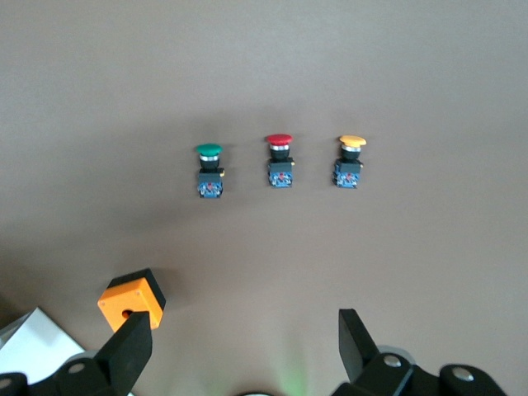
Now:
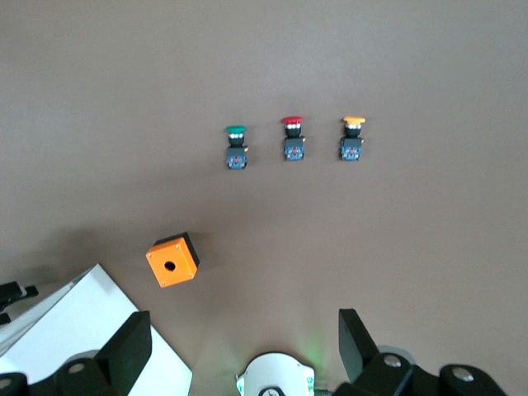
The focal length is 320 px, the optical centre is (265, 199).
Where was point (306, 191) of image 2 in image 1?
[293, 221]
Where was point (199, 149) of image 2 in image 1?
[162, 172]
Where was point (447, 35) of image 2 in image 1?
[464, 43]
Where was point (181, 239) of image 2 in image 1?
[143, 280]
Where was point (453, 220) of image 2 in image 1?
[453, 250]
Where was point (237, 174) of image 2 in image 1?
[210, 203]
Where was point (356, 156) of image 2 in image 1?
[354, 183]
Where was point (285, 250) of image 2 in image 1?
[267, 285]
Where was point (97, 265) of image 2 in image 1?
[37, 309]
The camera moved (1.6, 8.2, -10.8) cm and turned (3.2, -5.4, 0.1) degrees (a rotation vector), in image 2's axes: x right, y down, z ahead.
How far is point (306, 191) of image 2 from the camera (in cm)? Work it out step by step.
In image 1: (293, 221)
Lens distortion: small
Corrected for the turn = (293, 221) rotated by (-3.2, 5.4, -0.1) degrees = (324, 239)
Parallax in y = 239 − 191 = 48 px
Pixels from centre = 239 − 199 = 40 px
Depth = (focal length × move down − pixels from centre × move ahead) / parallax = (320 × 8.2 − 40 × (-10.8)) / 48 = (2624 − (-432)) / 48 = 3056 / 48 = 63.7 cm
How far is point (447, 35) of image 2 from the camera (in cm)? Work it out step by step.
In image 1: (464, 43)
Lens distortion: small
Corrected for the turn = (464, 43) rotated by (-3.2, 5.4, -0.1) degrees = (502, 55)
Parallax in x = 502 − 447 = 55 px
Pixels from centre = 502 − 265 = 237 px
Depth = (focal length × move right − pixels from centre × move ahead) / parallax = (320 × 1.6 − 237 × (-10.8)) / 55 = (512 − (-2559.6)) / 55 = 3071.6 / 55 = 55.8 cm
